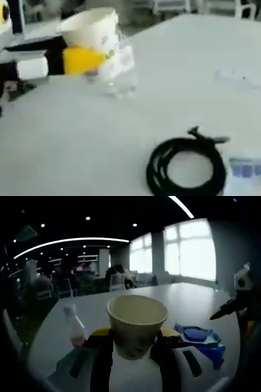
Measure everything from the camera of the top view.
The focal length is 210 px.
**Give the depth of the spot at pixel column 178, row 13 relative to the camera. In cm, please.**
~273.9 centimeters

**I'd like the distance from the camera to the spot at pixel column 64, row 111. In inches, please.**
~18.1 inches

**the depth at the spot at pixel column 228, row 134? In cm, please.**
~30.9 centimeters

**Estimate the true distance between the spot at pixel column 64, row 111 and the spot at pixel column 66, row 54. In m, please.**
~0.265 meters

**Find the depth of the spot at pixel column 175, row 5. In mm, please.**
~2662 millimeters

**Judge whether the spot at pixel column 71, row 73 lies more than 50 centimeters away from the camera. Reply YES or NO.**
NO

